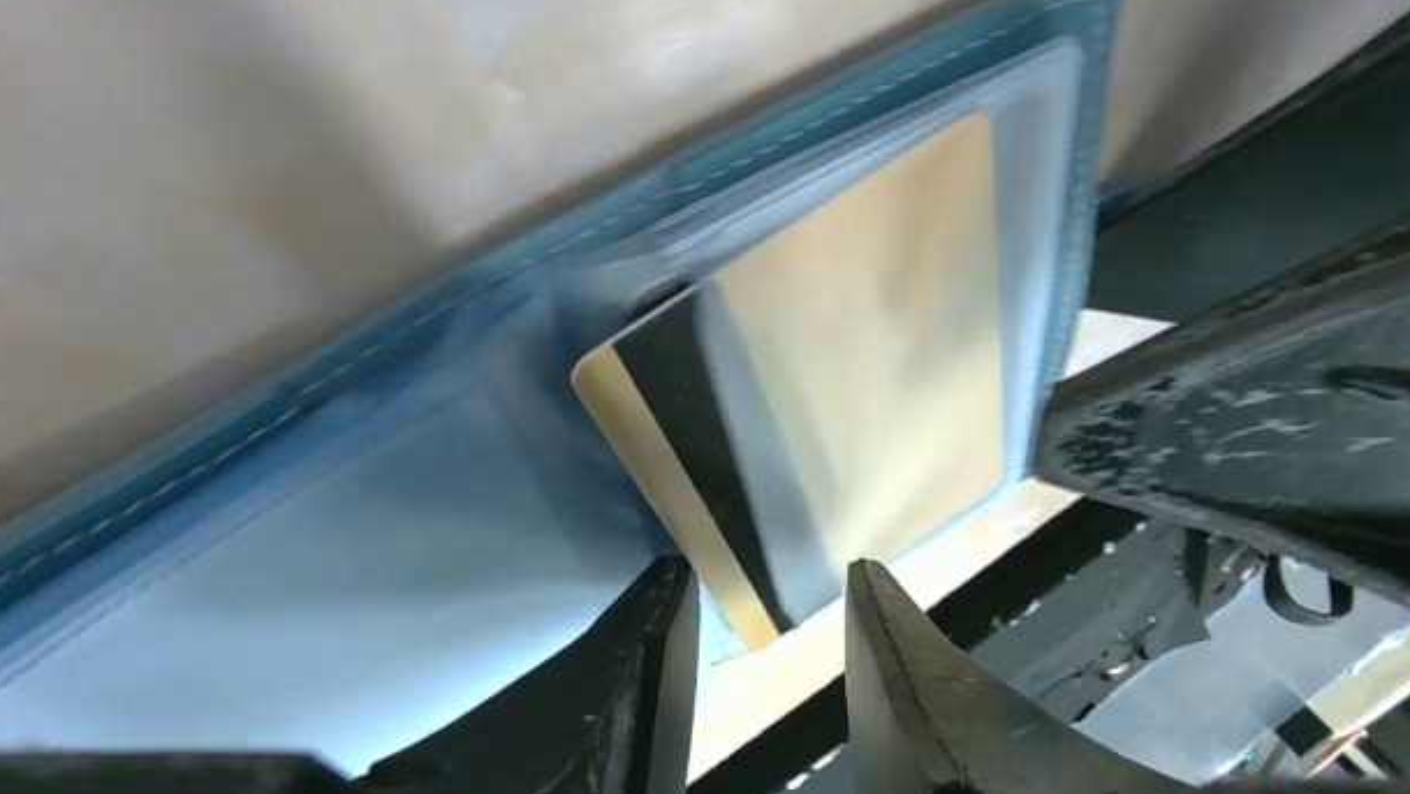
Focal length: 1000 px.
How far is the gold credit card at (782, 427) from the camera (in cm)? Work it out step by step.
Physical span ≈ 5.6 cm
Edge pixels: (658, 511), (999, 284)
Span in the image = sqrt((999 - 658)^2 + (511 - 284)^2) = 410 px
Depth = focal length * physical span / span in the image = 1000 * 5.6 / 410 = 13.7 cm
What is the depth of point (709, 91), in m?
0.101
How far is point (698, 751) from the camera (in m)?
0.211
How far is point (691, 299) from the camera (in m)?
0.106
